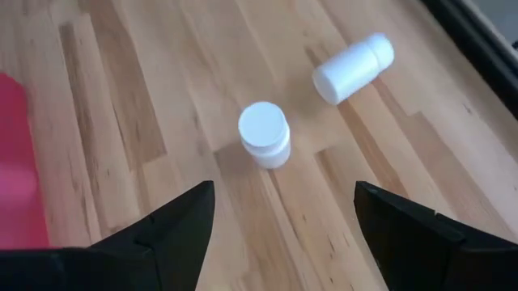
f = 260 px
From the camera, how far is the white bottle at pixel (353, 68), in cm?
23.4 centimeters.
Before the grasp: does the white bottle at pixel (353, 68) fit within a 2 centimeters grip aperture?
No.
